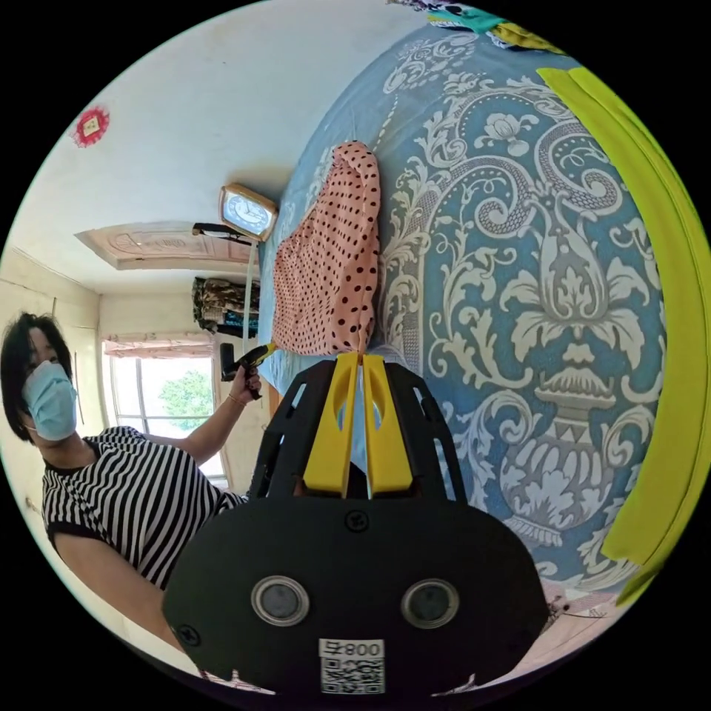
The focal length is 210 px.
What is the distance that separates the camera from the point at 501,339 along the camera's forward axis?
135 mm

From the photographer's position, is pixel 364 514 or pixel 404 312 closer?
pixel 364 514

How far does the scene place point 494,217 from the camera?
12.9 centimetres

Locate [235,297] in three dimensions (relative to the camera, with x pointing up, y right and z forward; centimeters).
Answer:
(94.2, -178.5, 261.7)

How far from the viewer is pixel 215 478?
3518 mm

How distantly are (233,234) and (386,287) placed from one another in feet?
6.55

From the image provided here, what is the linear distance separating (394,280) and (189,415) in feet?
15.93

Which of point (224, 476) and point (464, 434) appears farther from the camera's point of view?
point (224, 476)

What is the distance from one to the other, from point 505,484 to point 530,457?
0.102 feet

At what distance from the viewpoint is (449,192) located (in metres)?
0.16

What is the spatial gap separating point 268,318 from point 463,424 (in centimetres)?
117.2

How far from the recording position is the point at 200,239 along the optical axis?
1.59 meters

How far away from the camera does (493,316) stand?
0.461 ft

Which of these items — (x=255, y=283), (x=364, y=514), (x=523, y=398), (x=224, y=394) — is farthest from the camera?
(x=224, y=394)

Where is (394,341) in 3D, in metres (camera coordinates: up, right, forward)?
(0.026, 0.043, 0.244)

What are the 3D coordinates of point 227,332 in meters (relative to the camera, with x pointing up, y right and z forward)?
(0.516, -2.282, 3.193)

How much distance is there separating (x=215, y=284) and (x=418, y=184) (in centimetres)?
327.5

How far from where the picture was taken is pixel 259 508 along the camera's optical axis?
0.04 m

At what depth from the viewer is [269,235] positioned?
129.8 centimetres

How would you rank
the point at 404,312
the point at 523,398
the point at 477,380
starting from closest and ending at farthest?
the point at 523,398
the point at 477,380
the point at 404,312

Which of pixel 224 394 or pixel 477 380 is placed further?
pixel 224 394

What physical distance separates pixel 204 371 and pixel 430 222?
4495mm

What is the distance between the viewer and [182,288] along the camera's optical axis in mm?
2688
